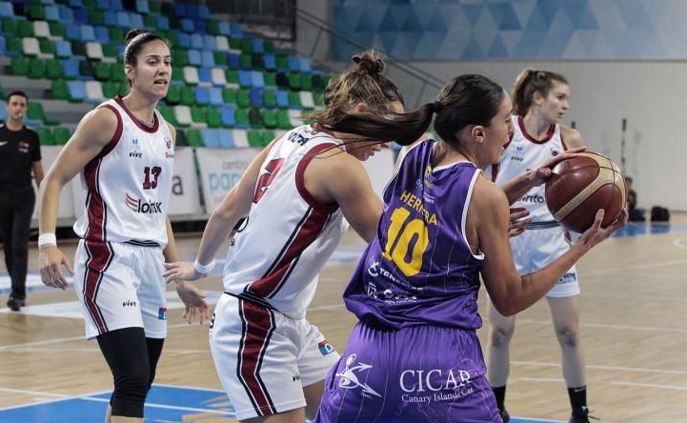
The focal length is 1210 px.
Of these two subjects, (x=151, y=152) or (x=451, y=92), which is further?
(x=151, y=152)

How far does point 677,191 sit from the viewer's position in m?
24.4

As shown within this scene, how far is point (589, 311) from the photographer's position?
1058 cm

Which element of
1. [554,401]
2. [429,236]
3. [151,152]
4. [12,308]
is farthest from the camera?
[12,308]

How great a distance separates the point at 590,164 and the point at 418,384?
3.21ft

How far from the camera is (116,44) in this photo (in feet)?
68.3

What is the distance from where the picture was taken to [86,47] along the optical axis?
20.3 meters

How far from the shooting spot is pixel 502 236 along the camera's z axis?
3136 mm

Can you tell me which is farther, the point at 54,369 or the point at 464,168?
the point at 54,369

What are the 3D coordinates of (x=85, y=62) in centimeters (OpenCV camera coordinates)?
(-416, -240, 1944)

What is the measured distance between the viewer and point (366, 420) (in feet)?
10.6

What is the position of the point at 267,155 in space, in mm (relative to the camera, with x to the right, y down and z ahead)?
(-236, -173, 3735)

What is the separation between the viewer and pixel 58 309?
34.2 feet

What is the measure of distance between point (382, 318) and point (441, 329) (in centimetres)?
16

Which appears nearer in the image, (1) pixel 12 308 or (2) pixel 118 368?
(2) pixel 118 368

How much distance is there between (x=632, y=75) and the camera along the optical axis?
2457cm

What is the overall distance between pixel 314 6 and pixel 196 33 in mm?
5211

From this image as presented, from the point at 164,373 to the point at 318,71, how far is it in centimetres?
1846

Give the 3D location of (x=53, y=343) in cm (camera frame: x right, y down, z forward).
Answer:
(-208, 95, 868)

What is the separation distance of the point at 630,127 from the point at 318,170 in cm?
2206

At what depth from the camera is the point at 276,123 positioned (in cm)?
2127

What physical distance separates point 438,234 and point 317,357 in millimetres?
910

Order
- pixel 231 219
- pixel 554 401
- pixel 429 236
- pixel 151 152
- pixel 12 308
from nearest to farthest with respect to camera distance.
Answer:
pixel 429 236
pixel 231 219
pixel 151 152
pixel 554 401
pixel 12 308
